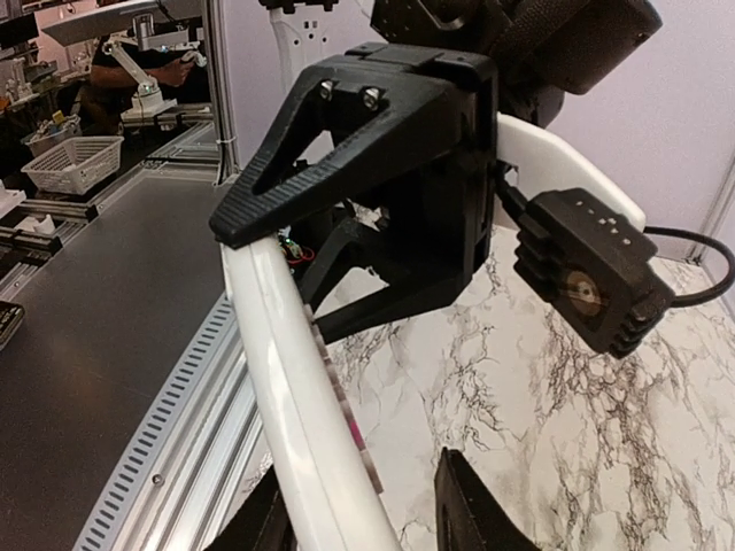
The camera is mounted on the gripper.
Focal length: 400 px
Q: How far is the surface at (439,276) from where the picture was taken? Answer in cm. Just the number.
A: 16.2
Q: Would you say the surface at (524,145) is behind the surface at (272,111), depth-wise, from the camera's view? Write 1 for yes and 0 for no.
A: 0
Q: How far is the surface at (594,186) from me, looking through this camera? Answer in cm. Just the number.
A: 11.3
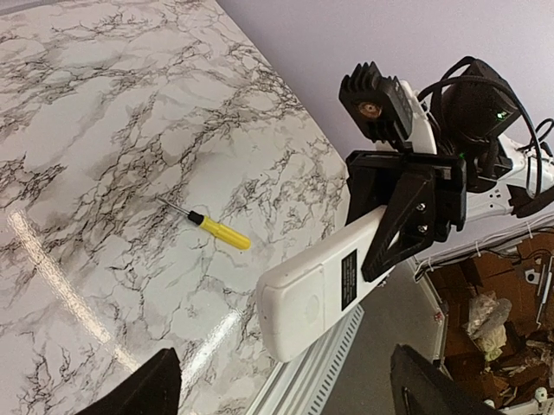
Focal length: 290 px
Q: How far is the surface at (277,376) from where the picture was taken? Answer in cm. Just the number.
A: 37.8
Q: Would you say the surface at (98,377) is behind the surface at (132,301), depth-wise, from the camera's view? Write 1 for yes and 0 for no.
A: 0
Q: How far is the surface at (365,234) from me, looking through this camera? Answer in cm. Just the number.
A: 17.3
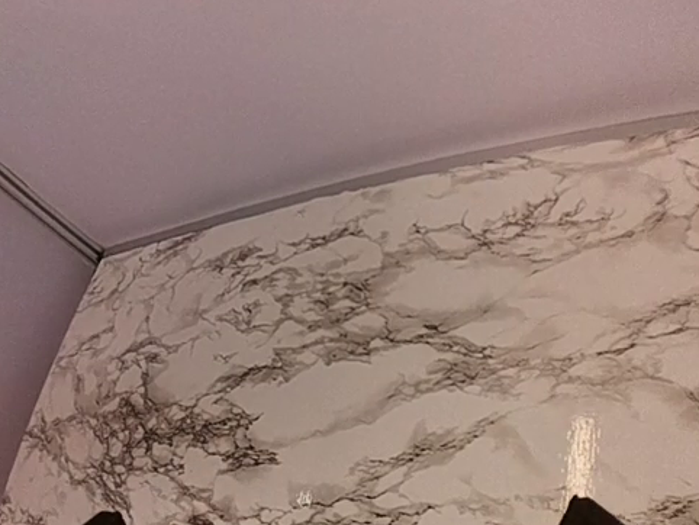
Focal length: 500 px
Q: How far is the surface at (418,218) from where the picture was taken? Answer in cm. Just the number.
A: 50.7
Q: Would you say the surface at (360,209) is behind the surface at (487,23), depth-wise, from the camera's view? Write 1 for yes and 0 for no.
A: 1
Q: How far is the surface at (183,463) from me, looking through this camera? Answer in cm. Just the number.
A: 46.8
